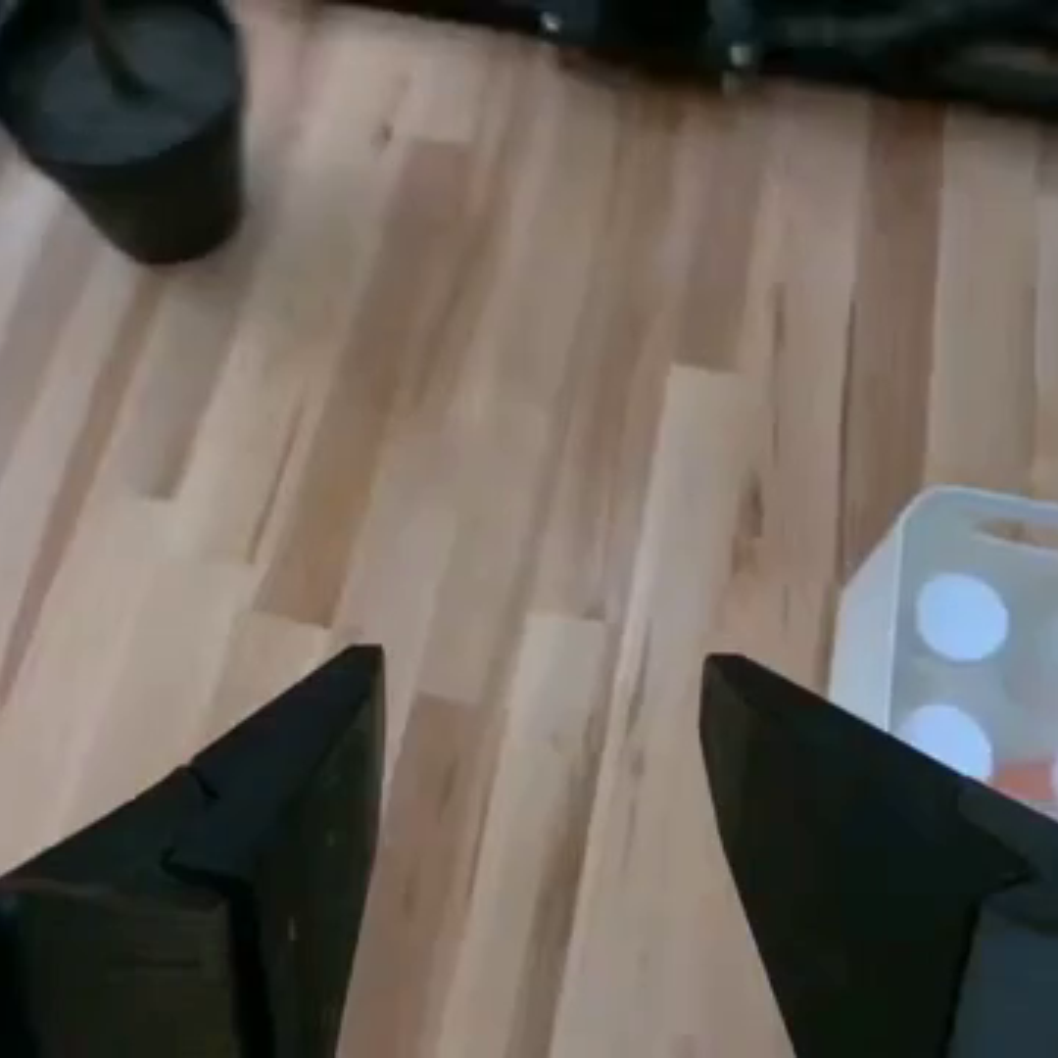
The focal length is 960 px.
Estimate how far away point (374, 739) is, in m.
0.098
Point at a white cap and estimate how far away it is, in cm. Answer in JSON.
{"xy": [956, 601], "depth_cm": 37.0}
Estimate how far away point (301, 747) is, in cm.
8.1
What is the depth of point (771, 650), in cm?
43.8
